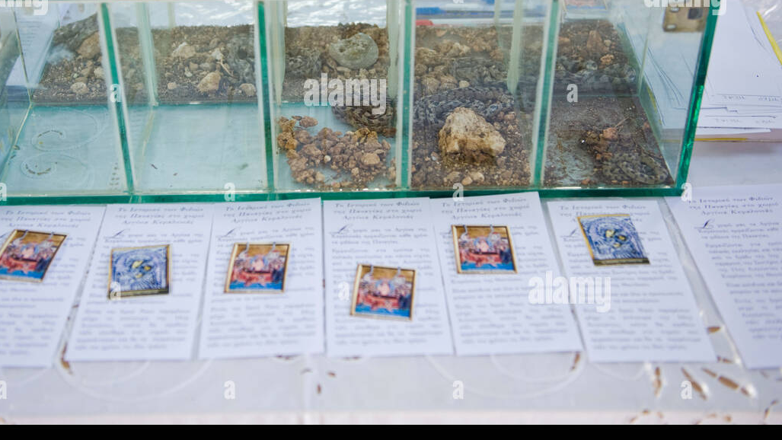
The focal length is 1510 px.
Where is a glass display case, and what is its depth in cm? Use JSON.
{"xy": [334, 30], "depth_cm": 128.0}
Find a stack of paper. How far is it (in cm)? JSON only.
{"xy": [734, 84], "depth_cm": 134.6}
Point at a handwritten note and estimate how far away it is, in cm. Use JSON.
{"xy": [15, 298], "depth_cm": 116.4}
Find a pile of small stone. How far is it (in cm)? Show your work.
Position in the image: (333, 155)
Opposite edges: (276, 141), (395, 170)
Span in pixels = sqrt((395 - 276)**2 + (170 - 141)**2) = 122 px
Real span ~ 10.1 cm
Depth = focal length * real span / span in pixels = 1510 * 10.1 / 122 = 125.0 cm
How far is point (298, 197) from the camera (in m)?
1.247
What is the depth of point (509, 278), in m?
1.175
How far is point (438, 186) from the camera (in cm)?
124.4
